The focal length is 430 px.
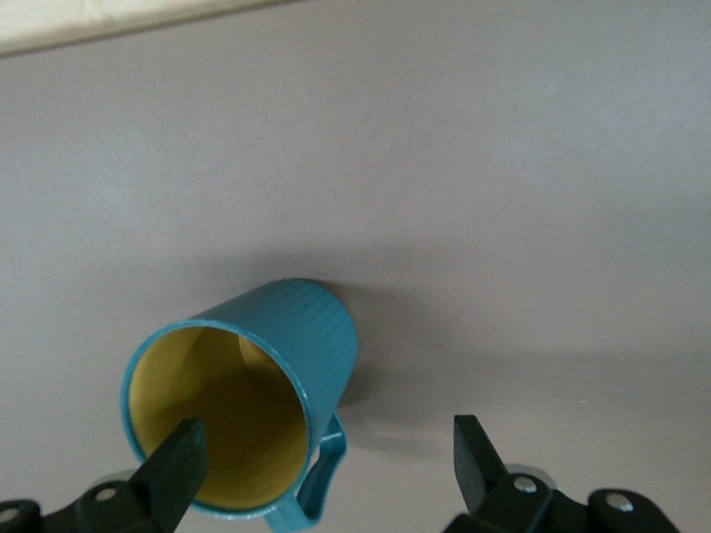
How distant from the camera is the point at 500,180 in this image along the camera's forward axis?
0.726 ft

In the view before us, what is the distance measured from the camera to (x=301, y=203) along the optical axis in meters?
0.24

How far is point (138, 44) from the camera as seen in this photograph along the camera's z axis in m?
0.24

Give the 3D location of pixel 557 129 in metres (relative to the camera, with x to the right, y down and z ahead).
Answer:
(0.099, -0.069, 0.212)

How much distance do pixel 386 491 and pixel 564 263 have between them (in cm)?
16.9

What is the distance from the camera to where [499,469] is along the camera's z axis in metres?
0.12

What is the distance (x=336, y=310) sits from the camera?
0.23 metres

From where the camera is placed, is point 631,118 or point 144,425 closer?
point 144,425

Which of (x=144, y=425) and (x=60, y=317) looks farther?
(x=60, y=317)

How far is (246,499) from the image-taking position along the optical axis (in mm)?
163

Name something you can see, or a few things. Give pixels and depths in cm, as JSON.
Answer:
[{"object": "cup", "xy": [283, 344], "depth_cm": 15.9}, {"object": "handle", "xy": [323, 475], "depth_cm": 21.1}]

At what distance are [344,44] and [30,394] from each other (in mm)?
305

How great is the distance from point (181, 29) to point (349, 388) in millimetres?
222

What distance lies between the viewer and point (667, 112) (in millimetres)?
202

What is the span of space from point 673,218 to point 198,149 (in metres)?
0.25

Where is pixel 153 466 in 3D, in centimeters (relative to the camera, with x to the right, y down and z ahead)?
(-5.6, 5.5, 11.7)

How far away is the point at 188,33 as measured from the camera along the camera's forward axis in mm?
235

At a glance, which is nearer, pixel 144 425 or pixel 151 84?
pixel 144 425
